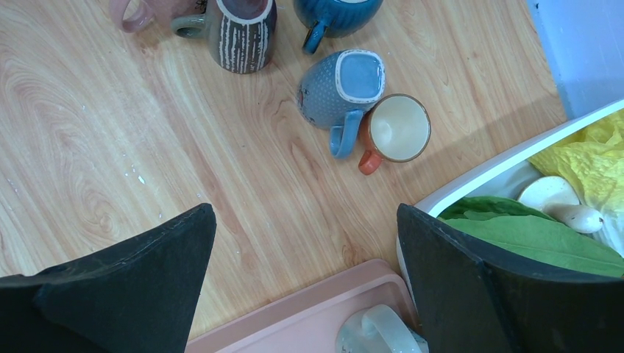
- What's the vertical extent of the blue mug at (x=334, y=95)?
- 8.8 cm
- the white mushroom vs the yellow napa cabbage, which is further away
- the white mushroom
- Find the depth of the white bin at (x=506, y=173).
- 38.8 cm
